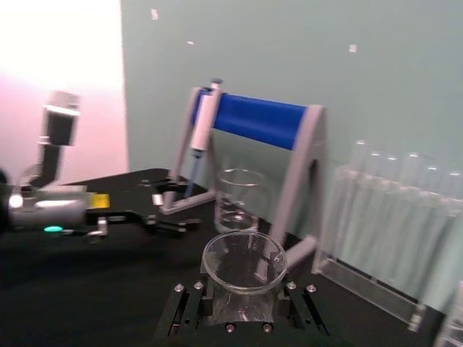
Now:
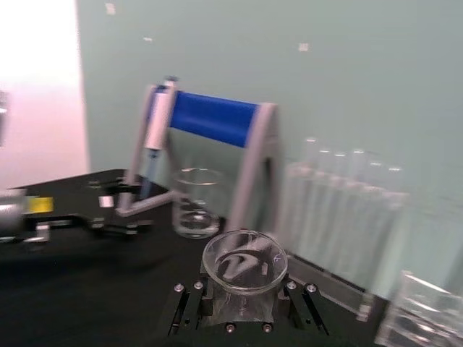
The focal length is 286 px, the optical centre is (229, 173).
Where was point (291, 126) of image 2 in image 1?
[338, 128]
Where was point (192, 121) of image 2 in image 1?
[237, 122]
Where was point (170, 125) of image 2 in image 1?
[213, 126]
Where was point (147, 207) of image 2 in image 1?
[189, 206]
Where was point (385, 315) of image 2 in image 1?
[441, 327]
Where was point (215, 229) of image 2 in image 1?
[254, 230]
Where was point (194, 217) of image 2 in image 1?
[235, 217]
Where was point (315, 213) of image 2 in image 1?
[360, 217]
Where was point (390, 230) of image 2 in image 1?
[445, 238]
